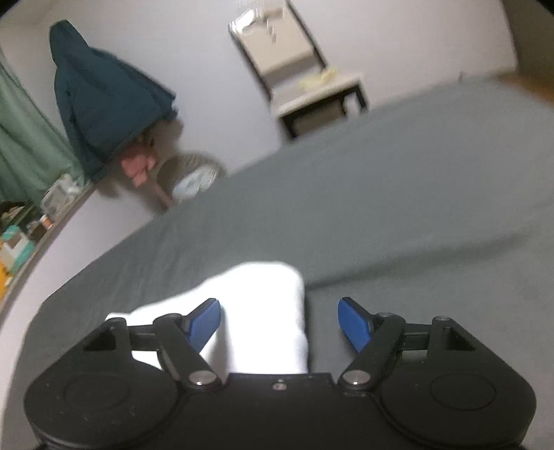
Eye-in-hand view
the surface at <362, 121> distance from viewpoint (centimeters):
40.6
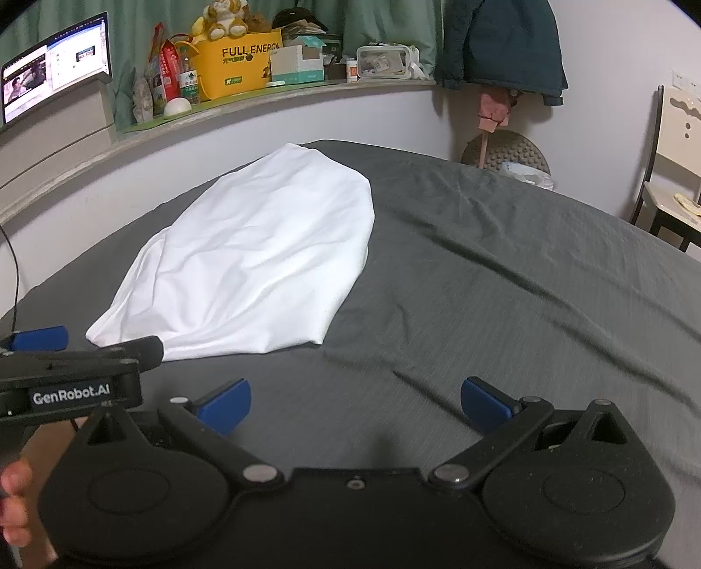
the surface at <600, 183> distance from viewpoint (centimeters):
129.5
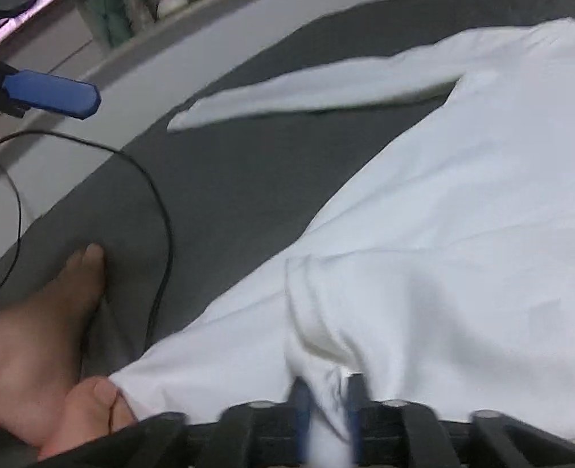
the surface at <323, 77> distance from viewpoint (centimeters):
45.9
